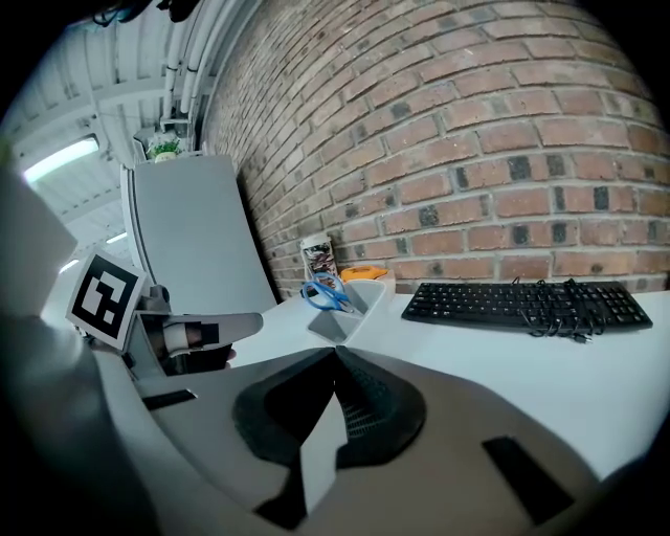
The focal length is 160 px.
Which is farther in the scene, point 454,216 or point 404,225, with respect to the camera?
point 404,225

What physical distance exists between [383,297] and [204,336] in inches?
8.69

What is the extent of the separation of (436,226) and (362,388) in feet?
1.053

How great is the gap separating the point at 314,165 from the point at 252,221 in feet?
1.918

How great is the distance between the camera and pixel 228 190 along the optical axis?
2.101 ft

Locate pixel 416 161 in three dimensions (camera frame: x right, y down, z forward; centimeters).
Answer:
(15.8, -21.3, 25.9)

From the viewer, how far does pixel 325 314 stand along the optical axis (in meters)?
0.252

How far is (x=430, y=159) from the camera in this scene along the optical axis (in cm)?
24.0

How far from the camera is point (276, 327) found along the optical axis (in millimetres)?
378

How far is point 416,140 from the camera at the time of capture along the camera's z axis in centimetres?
24.0

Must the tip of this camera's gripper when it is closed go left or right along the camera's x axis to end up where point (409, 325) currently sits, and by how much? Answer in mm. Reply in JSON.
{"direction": "right", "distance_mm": 134}

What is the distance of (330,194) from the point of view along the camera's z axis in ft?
1.395

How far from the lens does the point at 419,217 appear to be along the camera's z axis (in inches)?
11.82

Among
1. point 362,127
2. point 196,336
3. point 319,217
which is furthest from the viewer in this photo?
point 319,217

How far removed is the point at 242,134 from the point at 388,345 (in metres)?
1.080

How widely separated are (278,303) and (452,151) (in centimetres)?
104.4

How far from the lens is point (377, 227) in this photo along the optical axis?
0.372m

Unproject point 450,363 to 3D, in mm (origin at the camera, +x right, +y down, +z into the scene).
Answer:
(142, 118, 154)

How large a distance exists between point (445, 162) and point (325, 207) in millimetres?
330

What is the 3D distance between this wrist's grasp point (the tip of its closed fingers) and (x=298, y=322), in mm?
290

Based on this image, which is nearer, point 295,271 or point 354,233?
point 354,233

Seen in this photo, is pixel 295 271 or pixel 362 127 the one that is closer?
pixel 362 127

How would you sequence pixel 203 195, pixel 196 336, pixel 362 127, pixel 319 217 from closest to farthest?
1. pixel 196 336
2. pixel 362 127
3. pixel 319 217
4. pixel 203 195

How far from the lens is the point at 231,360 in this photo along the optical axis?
275 millimetres

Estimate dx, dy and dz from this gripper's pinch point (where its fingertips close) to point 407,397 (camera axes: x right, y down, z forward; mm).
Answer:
(35, -2, -57)

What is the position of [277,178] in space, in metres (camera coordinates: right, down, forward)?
(-0.228, -0.355, 0.549)

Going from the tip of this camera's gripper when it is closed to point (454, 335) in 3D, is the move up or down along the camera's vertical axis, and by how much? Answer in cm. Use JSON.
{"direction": "down", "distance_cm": 4.5}
